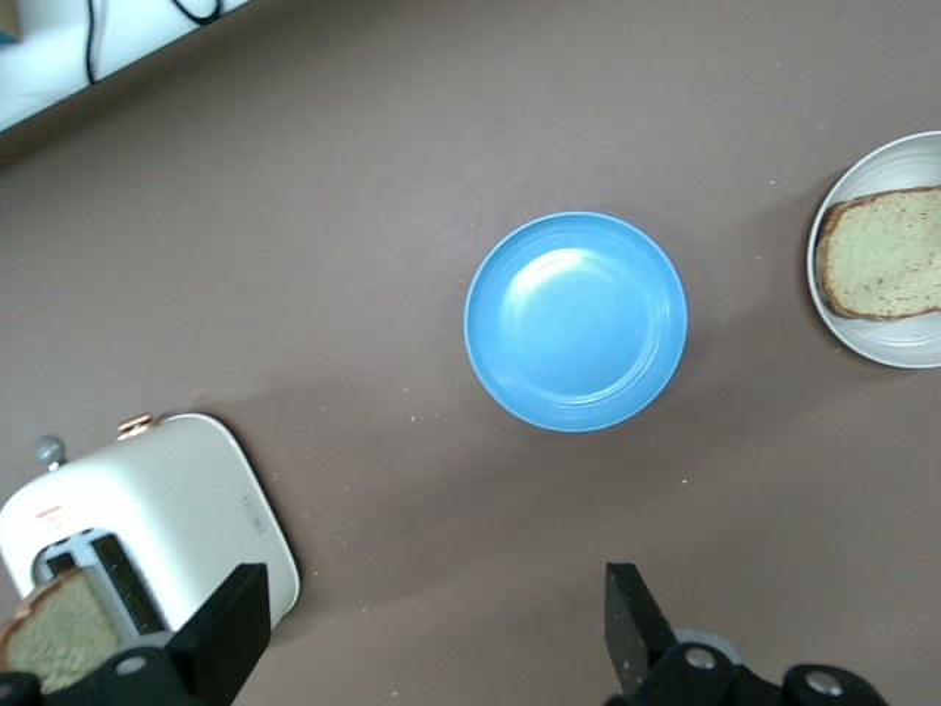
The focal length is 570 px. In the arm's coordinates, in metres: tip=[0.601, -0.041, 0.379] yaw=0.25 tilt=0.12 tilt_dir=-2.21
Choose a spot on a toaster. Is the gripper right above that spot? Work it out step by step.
Toaster: at (158, 511)
Spot straight below the gripper: (503, 358)
Offset right in the picture ≈ -0.261 m
Offset up in the picture ≈ -0.094 m
Picture right, in the arm's axes = (cos(yaw), sin(yaw)) = (cos(0.25), sin(0.25)) = (0.969, 0.247)
Picture up, in the arm's axes = (-sin(yaw), cos(yaw)) = (-0.247, 0.969)
Move = offset right × picture right + offset up × picture up = -0.261 × (0.969, 0.247) + (-0.094) × (-0.247, 0.969) = (-0.230, -0.156) m
Target = tip + move = (0.601, -0.041) + (-0.230, -0.156) = (0.371, -0.197) m
Distance to move = √((-0.230)² + (-0.156)²) = 0.278 m
Lined up (within 0.02 m)? 0.278 ≥ 0.02, so no
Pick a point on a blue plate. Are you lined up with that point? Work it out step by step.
Blue plate: at (577, 302)
Spot straight below the gripper: (503, 358)
Offset right in the picture ≈ 0.069 m
Offset up in the picture ≈ 0.051 m
Picture right, in the arm's axes = (cos(yaw), sin(yaw)) = (cos(0.25), sin(0.25)) = (0.969, 0.247)
Picture up, in the arm's axes = (-sin(yaw), cos(yaw)) = (-0.247, 0.969)
Move = offset right × picture right + offset up × picture up = 0.069 × (0.969, 0.247) + 0.051 × (-0.247, 0.969) = (0.054, 0.066) m
Target = tip + move = (0.601, -0.041) + (0.054, 0.066) = (0.655, 0.025) m
Distance to move = √(0.054² + 0.066²) = 0.085 m
Lined up (within 0.02 m)? 0.085 ≥ 0.02, so no
